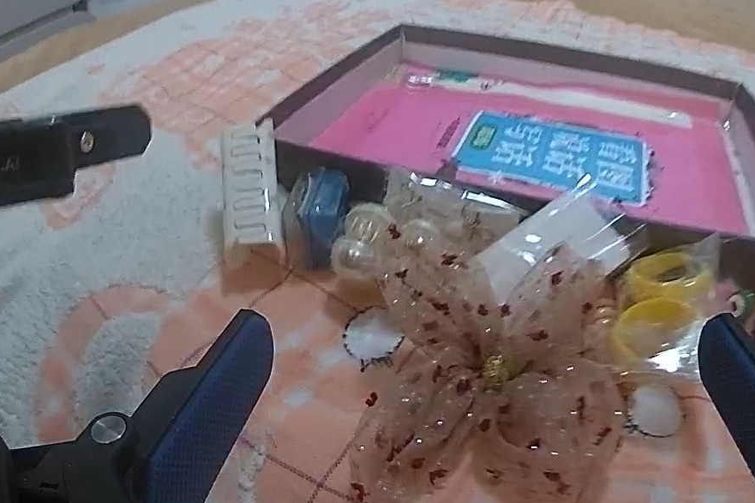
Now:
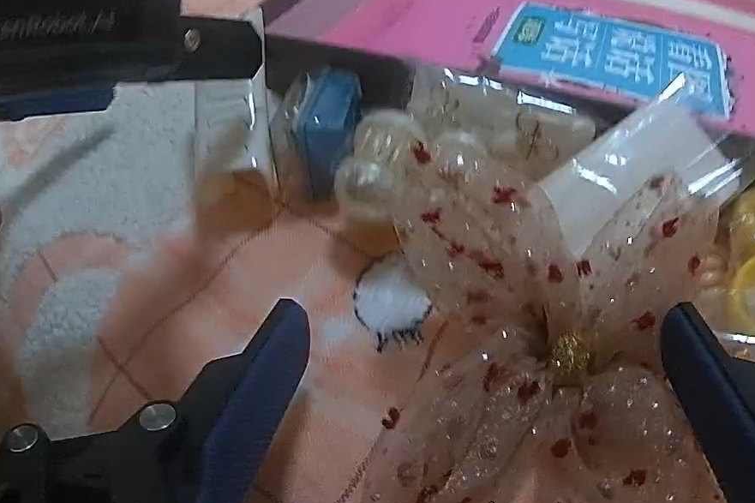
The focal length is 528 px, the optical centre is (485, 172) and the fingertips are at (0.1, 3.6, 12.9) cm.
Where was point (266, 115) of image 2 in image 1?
[279, 203]
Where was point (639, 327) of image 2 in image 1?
[539, 348]
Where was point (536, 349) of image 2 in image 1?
[472, 364]
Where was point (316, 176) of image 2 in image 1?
[316, 250]
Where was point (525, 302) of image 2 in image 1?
[464, 332]
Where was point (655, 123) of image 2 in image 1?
[564, 211]
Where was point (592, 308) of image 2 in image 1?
[510, 336]
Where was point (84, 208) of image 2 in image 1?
[128, 266]
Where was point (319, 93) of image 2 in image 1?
[317, 188]
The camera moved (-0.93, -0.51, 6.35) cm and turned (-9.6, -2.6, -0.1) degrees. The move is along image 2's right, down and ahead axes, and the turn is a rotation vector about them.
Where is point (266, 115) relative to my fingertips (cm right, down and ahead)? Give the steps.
Same point in image 1: (279, 203)
Lens distortion: small
Without the rotation = (279, 203) rotated by (9.6, 2.6, 0.1) degrees = (305, 114)
Shift in x = 305 − 266 = 39 px
Pixels from centre = 305 − 485 = -180 px
Depth = (focal length × move right − pixels from centre × move ahead) ÷ shift = (528 × (-0.93) − (-180) × 6.35) ÷ 39 = (-491.04 − (-1143)) ÷ 39 = 651.96 ÷ 39 = 16.7 cm
Right of the camera ≈ -7.3 cm
Down from the camera ≈ -1.9 cm
Offset = (right, down, depth) − fingertips = (-7.3, -1.9, 16.7) − (0.1, 3.6, 12.9) = (-7.4, -5.5, 3.8) cm
Between the fingers? no
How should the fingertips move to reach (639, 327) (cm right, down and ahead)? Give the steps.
Same point in image 1: (539, 348)
Lens distortion: too large to triangulate
Depth by eye ≈ 11.1 cm
Right of the camera ≈ 3.5 cm
Down from the camera ≈ 3.5 cm
Offset = (right, down, depth) − fingertips = (3.5, 3.5, 11.1) − (0.1, 3.6, 12.9) = (3.4, -0.1, -1.8) cm
Between the fingers? maybe
